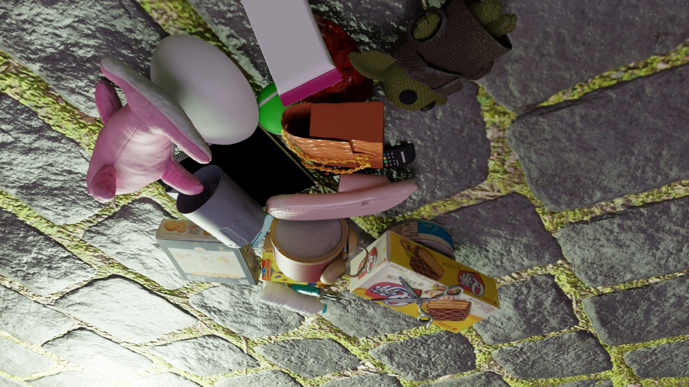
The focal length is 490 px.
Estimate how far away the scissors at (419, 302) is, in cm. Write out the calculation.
Edges: (370, 299), (463, 290)
True size across the view ≈ 14.6 cm
Size in pixels = √((463 − 370)² + (299 − 290)²) = 93 px
Distance from the camera = focal length × true size ÷ size in pixels = 490 × 14.6 ÷ 93 = 76.9 cm
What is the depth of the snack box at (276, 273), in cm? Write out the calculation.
Edges: (267, 235), (326, 286)
True size across the view ≈ 13.9 cm
Size in pixels = √((326 − 267)² + (286 − 235)²) = 78 px
Distance from the camera = focal length × true size ÷ size in pixels = 490 × 13.9 ÷ 78 = 87.3 cm
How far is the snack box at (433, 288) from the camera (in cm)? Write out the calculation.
Edges: (356, 256), (495, 312)
True size across the view ≈ 24.5 cm
Size in pixels = √((495 − 356)² + (312 − 256)²) = 150 px
Distance from the camera = focal length × true size ÷ size in pixels = 490 × 24.5 ÷ 150 = 80.0 cm
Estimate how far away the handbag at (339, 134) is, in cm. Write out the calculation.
Edges: (282, 133), (384, 133)
True size across the view ≈ 12.2 cm
Size in pixels = 384 − 282 = 102 px
Distance from the camera = focal length × true size ÷ size in pixels = 490 × 12.2 ÷ 102 = 58.6 cm
